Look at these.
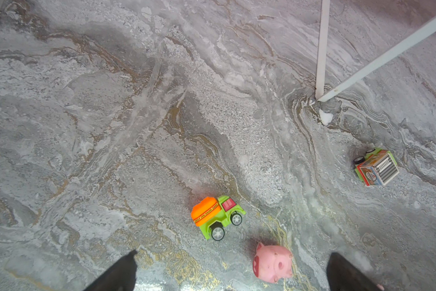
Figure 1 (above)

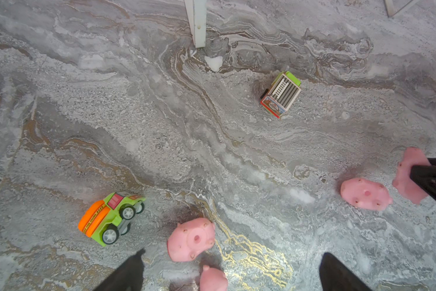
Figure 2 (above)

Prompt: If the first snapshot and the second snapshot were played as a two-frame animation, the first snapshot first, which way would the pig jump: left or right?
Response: right

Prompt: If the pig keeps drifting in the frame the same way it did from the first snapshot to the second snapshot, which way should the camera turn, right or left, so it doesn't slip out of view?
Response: right

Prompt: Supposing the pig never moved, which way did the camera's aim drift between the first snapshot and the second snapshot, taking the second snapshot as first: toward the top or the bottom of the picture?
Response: the top

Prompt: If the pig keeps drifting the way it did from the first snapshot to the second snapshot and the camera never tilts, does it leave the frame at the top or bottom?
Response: top

